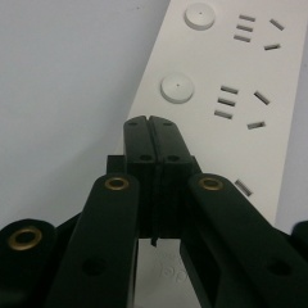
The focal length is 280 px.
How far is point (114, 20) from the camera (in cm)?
17.6
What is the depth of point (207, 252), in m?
0.065
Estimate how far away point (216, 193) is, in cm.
7.2
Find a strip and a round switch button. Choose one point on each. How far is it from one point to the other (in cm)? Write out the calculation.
Strip: at (230, 96), depth ≈ 12.4 cm
Round switch button: at (176, 87), depth ≈ 12.5 cm
Offset in the image plane ≈ 2.4 cm
Depth offset = 12.5 − 12.4 = 0.1 cm
Distance = √(offset in the image plane² + depth offset²) = √(2.4² + 0.1²) = 2.4 cm
